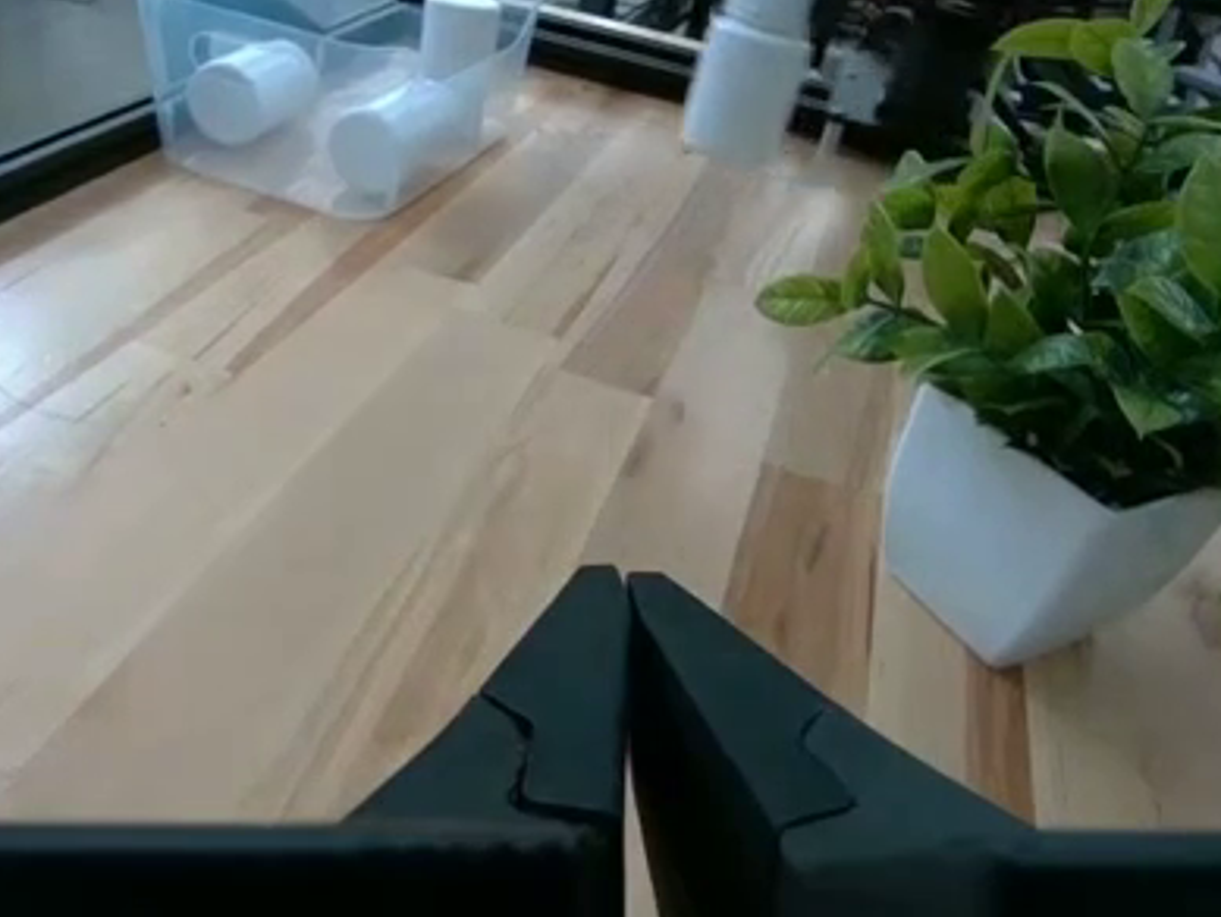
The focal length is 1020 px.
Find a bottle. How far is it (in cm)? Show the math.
Position in the image: (739, 95)
Edges: (704, 51), (803, 81)
Size in pixels = √((803 − 704)² + (81 − 51)²) = 103 px
Real size ≈ 4.2 cm
Distance from the camera = focal length × real size / size in pixels = 1020 × 4.2 / 103 = 41.6 cm
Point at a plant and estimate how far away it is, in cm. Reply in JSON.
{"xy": [1109, 334], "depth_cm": 23.2}
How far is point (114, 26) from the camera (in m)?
3.618
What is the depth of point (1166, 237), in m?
0.221
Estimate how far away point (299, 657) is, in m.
0.271
